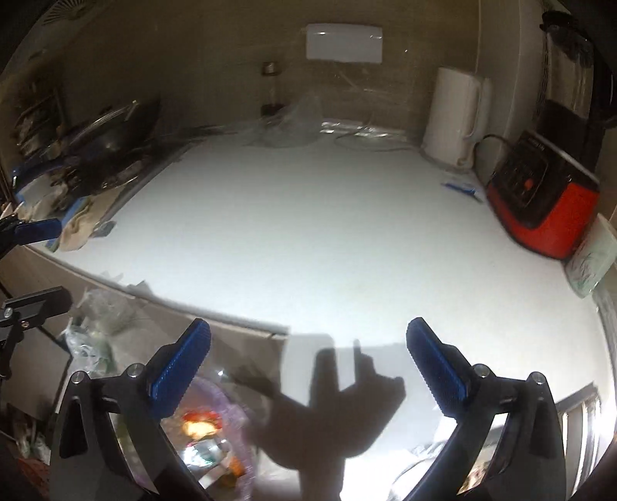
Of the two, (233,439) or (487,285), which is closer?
(233,439)

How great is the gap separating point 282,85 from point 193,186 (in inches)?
14.83

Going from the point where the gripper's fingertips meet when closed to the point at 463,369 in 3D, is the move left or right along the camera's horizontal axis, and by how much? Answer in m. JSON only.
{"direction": "right", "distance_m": 0.055}

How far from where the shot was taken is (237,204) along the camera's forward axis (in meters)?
0.37

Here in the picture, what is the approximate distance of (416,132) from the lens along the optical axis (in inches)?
22.58

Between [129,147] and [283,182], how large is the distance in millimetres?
440

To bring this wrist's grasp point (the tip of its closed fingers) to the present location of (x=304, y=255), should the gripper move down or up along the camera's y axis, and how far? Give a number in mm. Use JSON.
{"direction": "up", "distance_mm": 34}

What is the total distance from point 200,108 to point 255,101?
0.20m

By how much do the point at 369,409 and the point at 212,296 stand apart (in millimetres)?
199

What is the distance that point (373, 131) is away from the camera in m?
0.59

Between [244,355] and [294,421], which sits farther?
[244,355]

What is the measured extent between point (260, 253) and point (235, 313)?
0.286 feet

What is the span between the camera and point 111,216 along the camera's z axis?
36.9 cm

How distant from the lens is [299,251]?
0.964ft

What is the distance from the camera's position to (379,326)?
0.729 ft

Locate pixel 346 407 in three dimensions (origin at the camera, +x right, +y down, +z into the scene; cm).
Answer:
(3.3, 13.0, 16.8)

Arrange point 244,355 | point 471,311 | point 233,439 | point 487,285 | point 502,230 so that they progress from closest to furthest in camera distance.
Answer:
point 233,439, point 244,355, point 471,311, point 487,285, point 502,230

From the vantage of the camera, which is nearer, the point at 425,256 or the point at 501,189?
the point at 425,256

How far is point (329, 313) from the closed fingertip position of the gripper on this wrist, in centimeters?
11.0

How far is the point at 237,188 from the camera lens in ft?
1.33

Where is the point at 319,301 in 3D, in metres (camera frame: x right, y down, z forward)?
(0.012, 0.050, 0.244)

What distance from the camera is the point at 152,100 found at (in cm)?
41.1

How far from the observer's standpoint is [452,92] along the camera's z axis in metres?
0.36

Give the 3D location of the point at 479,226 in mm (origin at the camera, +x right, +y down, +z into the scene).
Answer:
(300, -48, 334)

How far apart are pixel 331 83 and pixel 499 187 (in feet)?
1.59

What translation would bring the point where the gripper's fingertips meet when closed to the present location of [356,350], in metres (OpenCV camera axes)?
(0.045, 0.053, 0.077)

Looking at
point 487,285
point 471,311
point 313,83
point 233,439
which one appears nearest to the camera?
point 233,439
